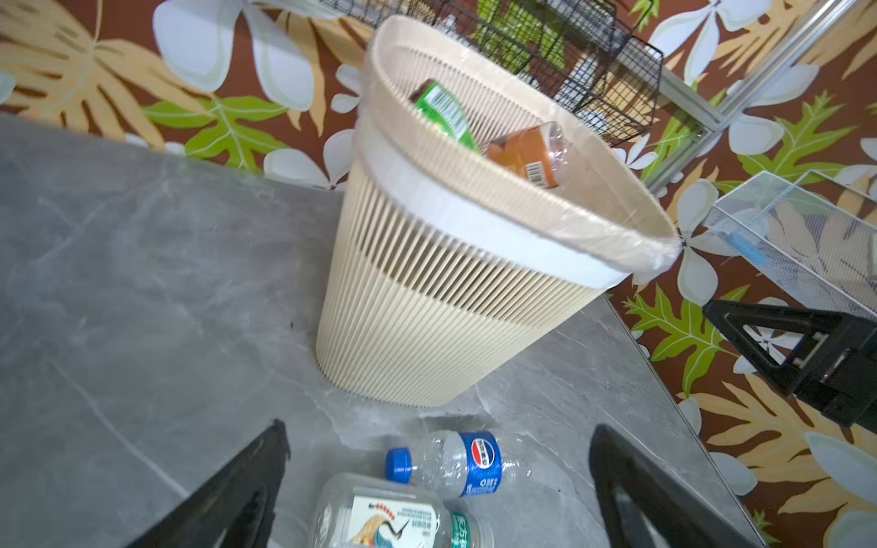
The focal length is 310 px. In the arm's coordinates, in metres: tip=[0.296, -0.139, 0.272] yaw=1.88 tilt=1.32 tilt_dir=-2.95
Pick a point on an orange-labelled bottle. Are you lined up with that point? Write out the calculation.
Orange-labelled bottle: pixel (515, 150)
Spot straight below the gripper: below the image
Error right in the image ≈ 0.077 m
Error up in the image ≈ 0.253 m
Image right, in the arm's axes = (cos(yaw), sin(yaw)) = (cos(1.88), sin(1.88)) = (-0.304, 0.953)
Image up, in the arm's axes = (-sin(yaw), cos(yaw)) = (-0.953, -0.304)
Move = error right × image right + error up × image up = 0.077 × (-0.304, 0.953) + 0.253 × (-0.953, -0.304) = (-0.265, -0.004) m
Target = tip + move = (0.296, -0.139) + (-0.265, -0.004) = (0.031, -0.143) m
Distance to move = √((-0.265)² + (-0.004)²) = 0.265 m
Lined up (within 0.02 m)? 0.265 ≥ 0.02, so no
